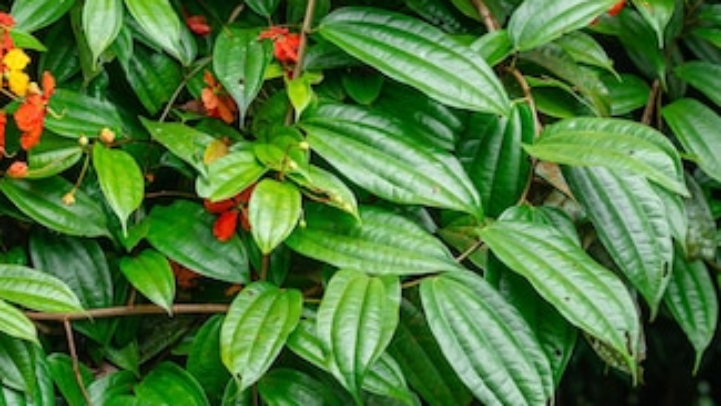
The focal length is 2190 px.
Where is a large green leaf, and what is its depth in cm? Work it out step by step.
Pixel: (418, 58)
Edge pixels: (327, 16), (509, 103)
Size in the image = √((509 − 327)² + (103 − 16)²) = 202 px
Physical size ≈ 11.8 cm
Distance from the camera = focal length × physical size / size in the image = 2190 × 11.8 / 202 = 127.9 cm
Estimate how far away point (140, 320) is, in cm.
128.9
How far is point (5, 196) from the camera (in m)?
1.258
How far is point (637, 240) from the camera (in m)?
1.261
